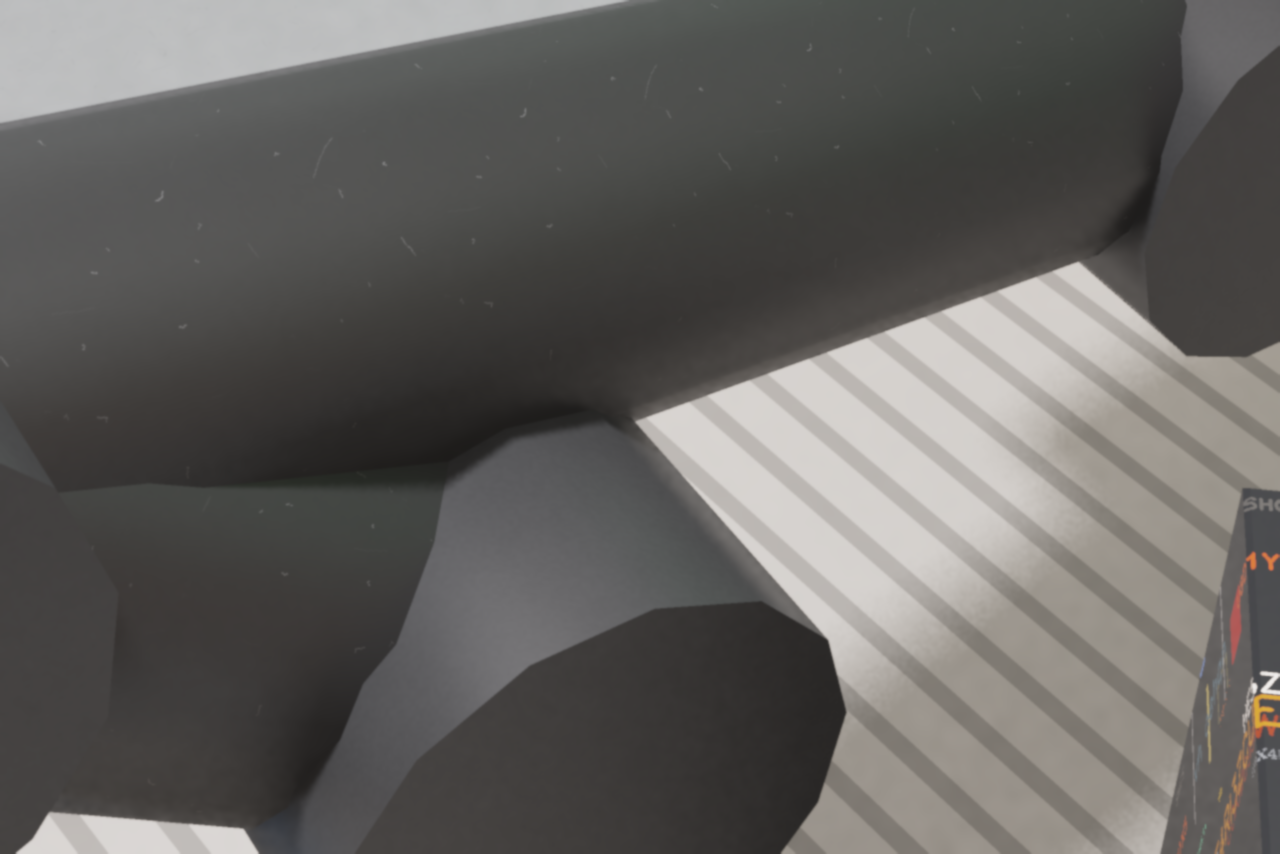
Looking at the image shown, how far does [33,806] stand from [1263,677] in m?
0.141

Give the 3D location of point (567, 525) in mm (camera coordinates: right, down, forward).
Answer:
(-9, 12, 318)

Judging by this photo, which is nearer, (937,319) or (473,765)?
(473,765)

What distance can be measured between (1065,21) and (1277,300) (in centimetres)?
8.5

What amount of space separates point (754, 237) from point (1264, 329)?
0.500ft

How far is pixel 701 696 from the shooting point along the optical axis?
1.064 ft

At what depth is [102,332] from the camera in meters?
0.279

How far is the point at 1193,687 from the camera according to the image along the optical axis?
0.595 meters

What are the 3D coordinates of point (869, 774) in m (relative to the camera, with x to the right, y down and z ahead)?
(0.051, 0.078, 0.576)

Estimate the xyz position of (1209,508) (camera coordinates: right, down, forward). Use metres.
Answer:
(0.141, 0.020, 0.637)

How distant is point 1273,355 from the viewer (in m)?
0.679

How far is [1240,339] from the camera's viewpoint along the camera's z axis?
1.531ft

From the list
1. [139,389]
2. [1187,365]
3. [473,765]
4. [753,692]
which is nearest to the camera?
[139,389]

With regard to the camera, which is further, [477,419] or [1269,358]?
[1269,358]

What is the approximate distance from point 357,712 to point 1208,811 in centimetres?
11.0

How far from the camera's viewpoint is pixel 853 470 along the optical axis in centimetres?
64.7

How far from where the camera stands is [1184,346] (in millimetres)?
458

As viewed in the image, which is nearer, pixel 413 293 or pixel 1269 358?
pixel 413 293

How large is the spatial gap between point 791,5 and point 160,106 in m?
0.109

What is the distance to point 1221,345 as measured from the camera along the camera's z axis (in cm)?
46.4

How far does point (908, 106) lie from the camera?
377mm

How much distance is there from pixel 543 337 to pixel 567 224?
15 mm

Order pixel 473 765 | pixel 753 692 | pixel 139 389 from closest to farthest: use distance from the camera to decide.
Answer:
pixel 139 389 → pixel 473 765 → pixel 753 692
